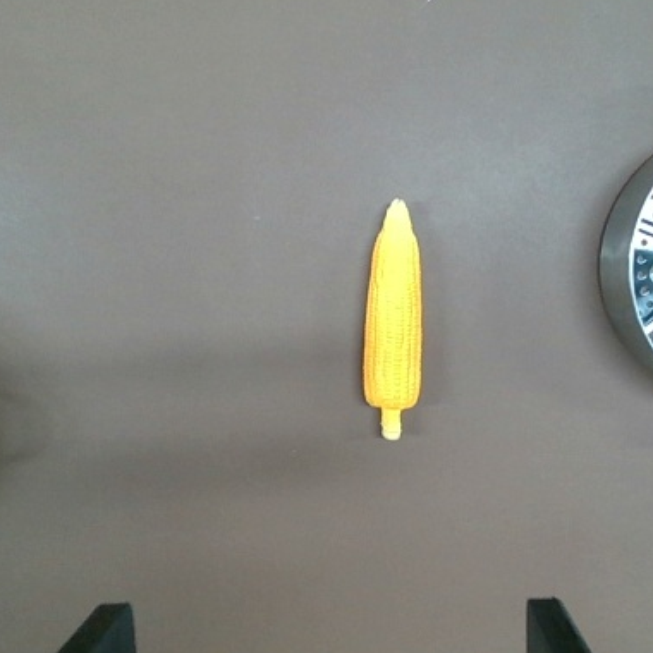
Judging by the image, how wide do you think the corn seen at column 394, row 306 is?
From the image, the width of the corn seen at column 394, row 306 is estimated at 47 millimeters.

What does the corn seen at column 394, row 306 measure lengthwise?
The longest side of the corn seen at column 394, row 306 is approximately 209 millimeters.

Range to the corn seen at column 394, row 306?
The camera depth at the corn seen at column 394, row 306 is 564 millimeters.

